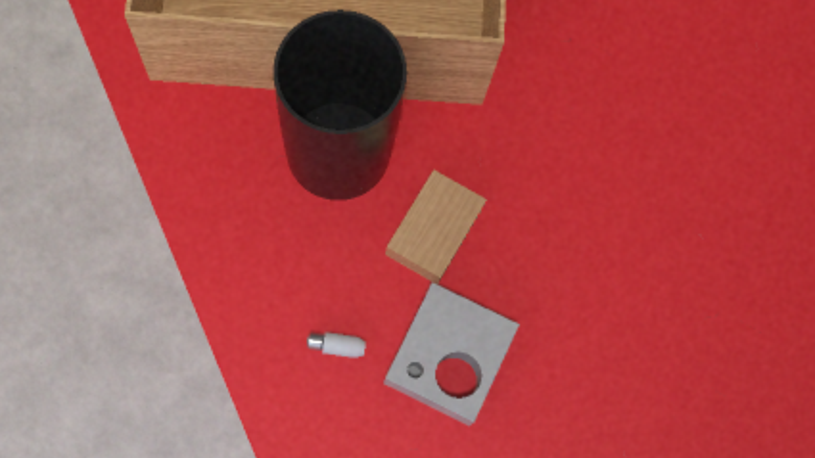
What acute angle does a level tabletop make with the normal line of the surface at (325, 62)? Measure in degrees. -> 1°
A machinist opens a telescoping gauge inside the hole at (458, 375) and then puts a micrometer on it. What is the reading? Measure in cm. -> 4 cm
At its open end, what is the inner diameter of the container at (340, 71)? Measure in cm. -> 9 cm
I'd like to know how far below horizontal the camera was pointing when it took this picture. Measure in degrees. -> 74°
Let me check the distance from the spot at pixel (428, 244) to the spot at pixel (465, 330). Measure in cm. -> 8 cm
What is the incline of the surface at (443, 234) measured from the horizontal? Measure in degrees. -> 0°
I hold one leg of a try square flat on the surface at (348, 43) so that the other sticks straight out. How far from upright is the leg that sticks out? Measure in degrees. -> 90°
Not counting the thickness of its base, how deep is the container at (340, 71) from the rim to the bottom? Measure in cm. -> 17 cm
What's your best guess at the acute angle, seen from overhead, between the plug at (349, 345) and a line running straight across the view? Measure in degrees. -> 7°
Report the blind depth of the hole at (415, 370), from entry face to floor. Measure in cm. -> 2 cm
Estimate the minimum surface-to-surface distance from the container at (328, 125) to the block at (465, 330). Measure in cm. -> 10 cm
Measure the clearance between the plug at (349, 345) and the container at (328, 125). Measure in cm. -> 12 cm
